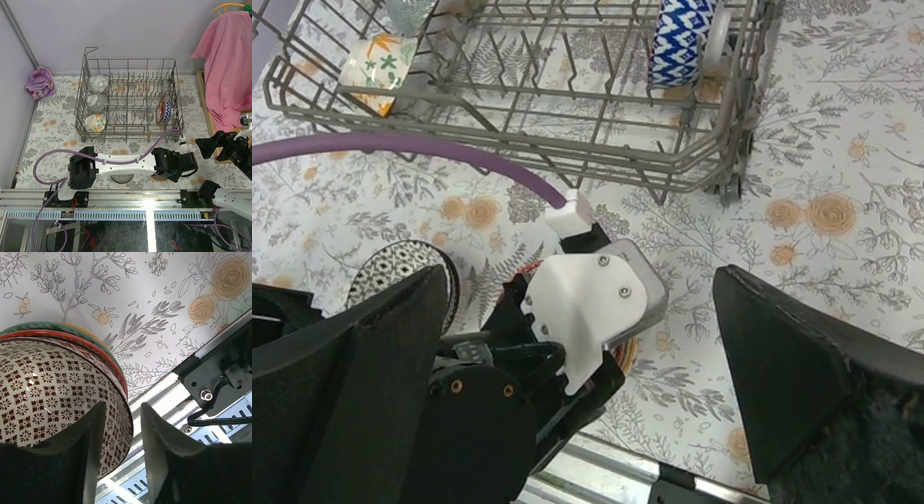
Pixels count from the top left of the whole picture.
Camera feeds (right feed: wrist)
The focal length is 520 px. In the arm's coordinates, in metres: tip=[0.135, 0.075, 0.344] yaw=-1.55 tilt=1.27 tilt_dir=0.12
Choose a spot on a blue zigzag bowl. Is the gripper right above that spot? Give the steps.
Blue zigzag bowl: pixel (682, 26)
Where the gripper would land: (716, 370)
Offset right in the picture: about 0.013 m, after correcting for the viewing angle (in raw pixels, the point is left of the landing spot)
Offset up in the picture: about 0.263 m
Picture right, in the arm's axes = (cos(yaw), sin(yaw)) = (cos(-1.55), sin(-1.55)) = (0.021, -1.000)
Picture up, in the arm's axes = (-sin(yaw), cos(yaw)) = (1.000, 0.021)
Move = offset right * picture right + offset up * picture up = 0.013 * (0.021, -1.000) + 0.263 * (1.000, 0.021) = (0.263, -0.007) m
Goal = tip + move = (0.135, 0.075) + (0.263, -0.007) = (0.398, 0.068) m
Distance to move = sqrt(0.263^2 + (-0.007)^2) = 0.263 m
Lined up (within 0.02 m)? 0.263 >= 0.02, so no
